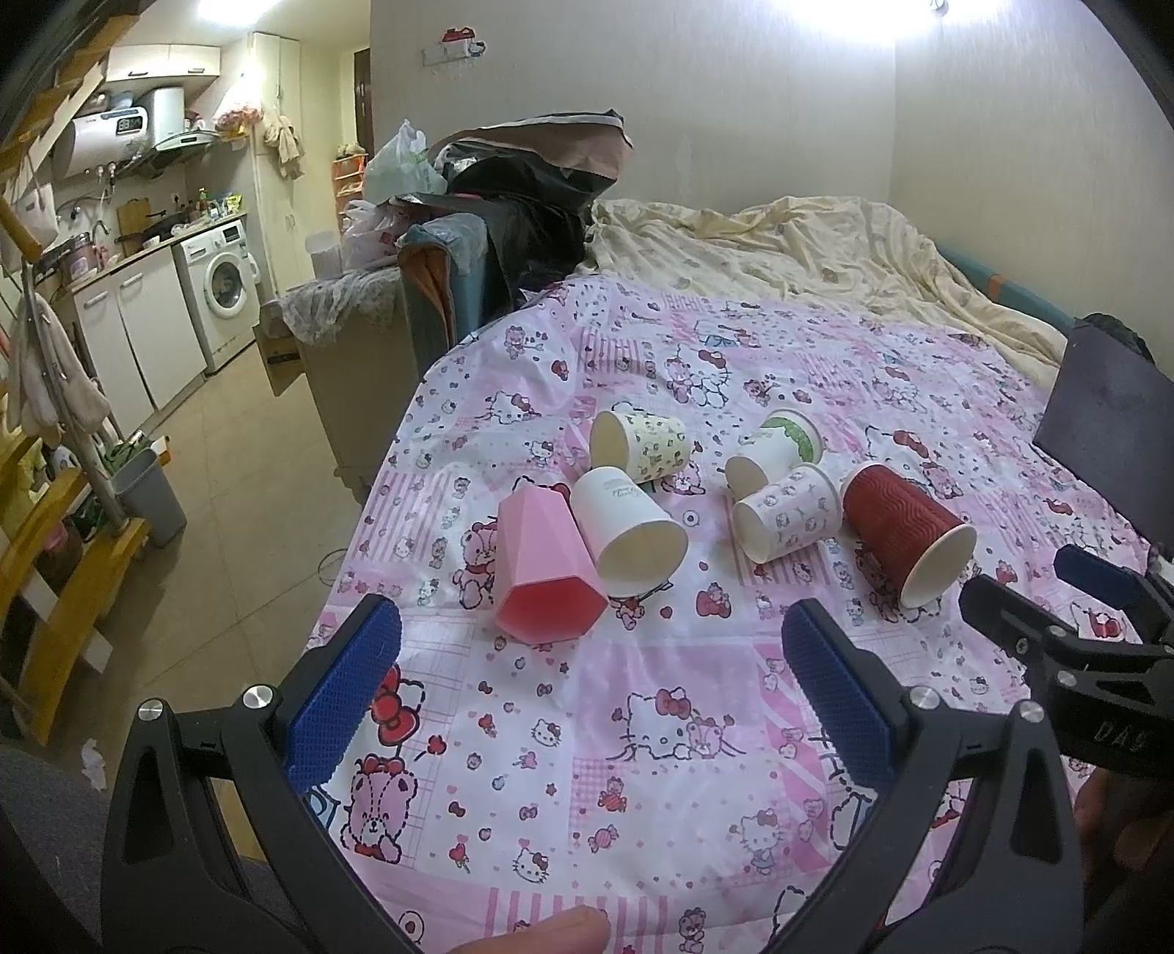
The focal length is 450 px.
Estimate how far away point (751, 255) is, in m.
1.222
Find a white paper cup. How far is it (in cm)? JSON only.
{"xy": [631, 532], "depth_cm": 28.5}
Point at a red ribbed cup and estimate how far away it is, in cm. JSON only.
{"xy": [907, 536], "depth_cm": 28.9}
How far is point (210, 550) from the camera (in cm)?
93.5
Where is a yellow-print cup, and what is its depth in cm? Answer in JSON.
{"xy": [642, 443], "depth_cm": 36.9}
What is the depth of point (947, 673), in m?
0.245
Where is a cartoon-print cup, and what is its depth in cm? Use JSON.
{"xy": [789, 514], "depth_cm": 31.7}
